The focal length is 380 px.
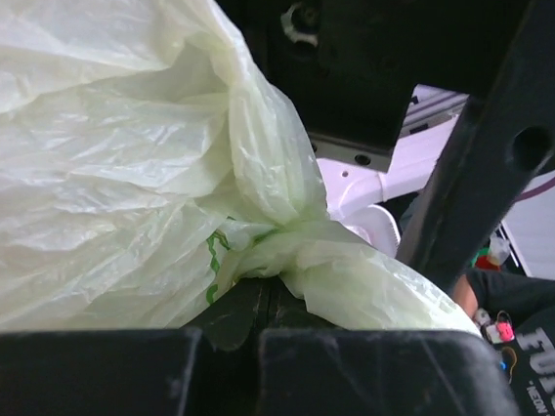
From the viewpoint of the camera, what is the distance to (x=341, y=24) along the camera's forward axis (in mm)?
99

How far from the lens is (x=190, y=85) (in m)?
0.120

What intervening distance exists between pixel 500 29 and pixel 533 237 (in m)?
2.674

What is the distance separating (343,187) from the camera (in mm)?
410

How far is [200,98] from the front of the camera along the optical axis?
4.82 inches

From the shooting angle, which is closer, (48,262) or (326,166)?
(48,262)

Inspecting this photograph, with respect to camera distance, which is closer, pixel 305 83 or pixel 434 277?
pixel 434 277

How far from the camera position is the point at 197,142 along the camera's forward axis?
119mm

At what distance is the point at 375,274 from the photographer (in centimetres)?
9.4

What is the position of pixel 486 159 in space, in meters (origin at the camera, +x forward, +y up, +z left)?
(0.080, 0.010, -0.045)

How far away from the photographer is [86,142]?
0.111 meters

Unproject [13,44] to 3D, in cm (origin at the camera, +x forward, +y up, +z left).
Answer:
(10.0, 4.2, 6.7)

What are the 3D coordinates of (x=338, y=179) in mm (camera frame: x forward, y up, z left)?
(413, 31, -66)

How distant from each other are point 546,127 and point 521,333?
104.0 centimetres

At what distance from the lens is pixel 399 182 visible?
39.4 centimetres

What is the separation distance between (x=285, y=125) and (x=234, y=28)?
1.17 inches

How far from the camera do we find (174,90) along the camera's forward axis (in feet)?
0.395

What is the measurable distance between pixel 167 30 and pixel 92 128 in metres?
0.035

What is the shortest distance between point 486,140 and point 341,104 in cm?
5.9

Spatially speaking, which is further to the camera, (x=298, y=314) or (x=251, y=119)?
(x=251, y=119)

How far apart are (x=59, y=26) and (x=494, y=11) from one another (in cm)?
10.5

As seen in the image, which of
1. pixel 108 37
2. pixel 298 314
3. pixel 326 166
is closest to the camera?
pixel 298 314

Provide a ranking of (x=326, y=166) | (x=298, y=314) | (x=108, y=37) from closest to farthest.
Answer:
(x=298, y=314) → (x=108, y=37) → (x=326, y=166)
